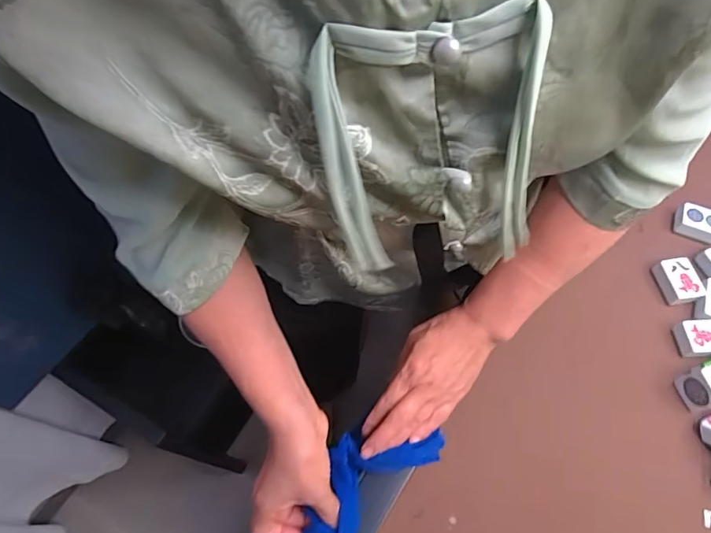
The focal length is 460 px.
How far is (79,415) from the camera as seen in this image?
3.070 ft

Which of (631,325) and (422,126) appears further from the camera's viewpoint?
(631,325)

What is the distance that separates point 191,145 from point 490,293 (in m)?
0.30

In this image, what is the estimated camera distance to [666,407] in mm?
497

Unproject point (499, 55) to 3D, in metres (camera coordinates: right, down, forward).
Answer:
(0.065, -0.095, 0.204)

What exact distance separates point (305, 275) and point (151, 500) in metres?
0.84

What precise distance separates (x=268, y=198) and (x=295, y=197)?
1.6 cm

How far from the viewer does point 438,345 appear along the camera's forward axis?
1.500 ft

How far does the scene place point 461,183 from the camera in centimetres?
24.9

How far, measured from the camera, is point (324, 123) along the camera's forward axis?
214 mm

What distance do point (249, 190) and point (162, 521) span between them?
103.7 cm

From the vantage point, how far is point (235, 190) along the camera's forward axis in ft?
0.84

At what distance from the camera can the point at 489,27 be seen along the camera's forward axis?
192 millimetres

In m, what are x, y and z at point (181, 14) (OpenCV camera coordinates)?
(-0.072, -0.105, 0.195)

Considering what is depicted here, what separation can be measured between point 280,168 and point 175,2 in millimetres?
84

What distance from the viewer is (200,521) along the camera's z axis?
1056mm

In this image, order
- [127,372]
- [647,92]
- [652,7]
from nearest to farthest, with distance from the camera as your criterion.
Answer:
[652,7] → [647,92] → [127,372]

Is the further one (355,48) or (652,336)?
(652,336)

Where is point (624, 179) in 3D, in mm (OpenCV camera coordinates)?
(203, -66, 334)

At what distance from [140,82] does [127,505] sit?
3.523 ft

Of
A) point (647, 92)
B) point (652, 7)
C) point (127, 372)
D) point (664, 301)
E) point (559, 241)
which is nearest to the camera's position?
point (652, 7)

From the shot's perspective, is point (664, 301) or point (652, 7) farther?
point (664, 301)

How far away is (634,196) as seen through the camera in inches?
13.29
